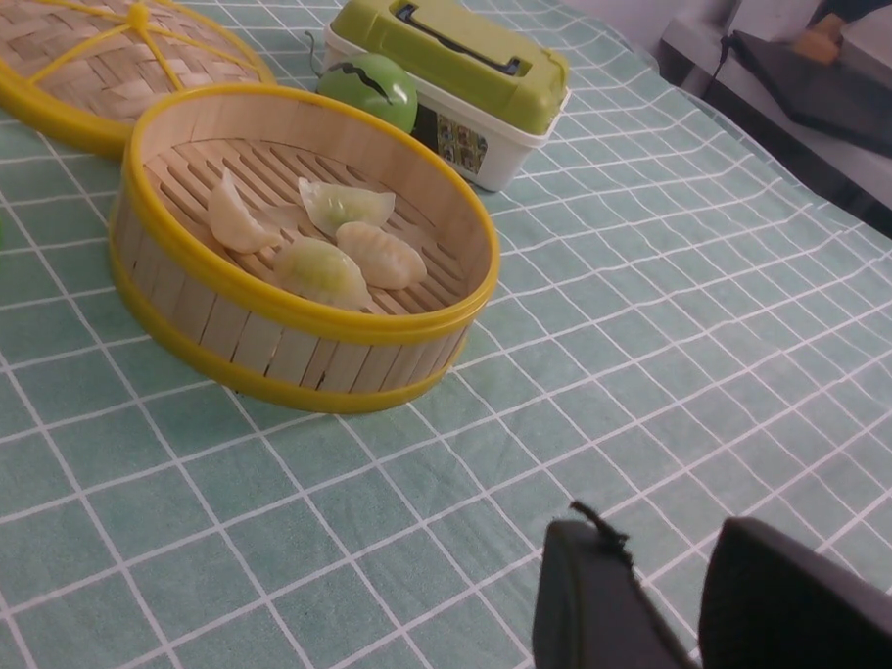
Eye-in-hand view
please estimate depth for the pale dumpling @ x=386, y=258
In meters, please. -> 0.508 m
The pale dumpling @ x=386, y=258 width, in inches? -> 1.1 in
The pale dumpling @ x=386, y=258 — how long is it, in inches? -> 1.9 in
